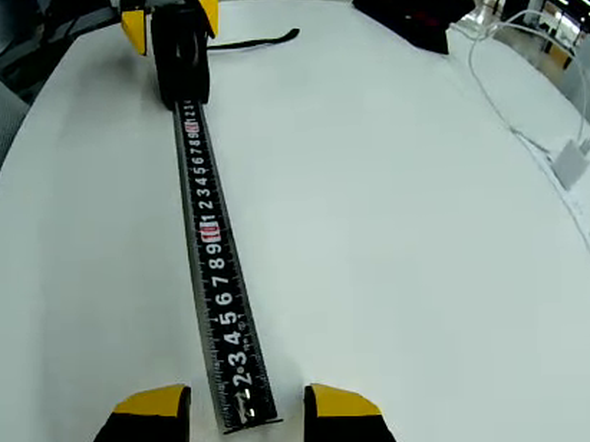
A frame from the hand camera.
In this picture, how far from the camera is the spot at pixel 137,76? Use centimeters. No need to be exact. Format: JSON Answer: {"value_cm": 28}
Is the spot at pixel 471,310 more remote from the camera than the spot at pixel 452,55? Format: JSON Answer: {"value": false}
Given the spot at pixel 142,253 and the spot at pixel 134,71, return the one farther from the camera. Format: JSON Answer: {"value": "spot at pixel 134,71"}
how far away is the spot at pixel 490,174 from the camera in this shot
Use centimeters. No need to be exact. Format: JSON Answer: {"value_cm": 25}
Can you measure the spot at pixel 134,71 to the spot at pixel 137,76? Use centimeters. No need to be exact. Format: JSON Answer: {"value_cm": 2}
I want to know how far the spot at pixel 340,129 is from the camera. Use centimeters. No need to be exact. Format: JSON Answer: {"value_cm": 24}
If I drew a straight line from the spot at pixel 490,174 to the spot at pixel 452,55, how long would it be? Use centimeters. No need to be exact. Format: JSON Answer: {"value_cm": 31}
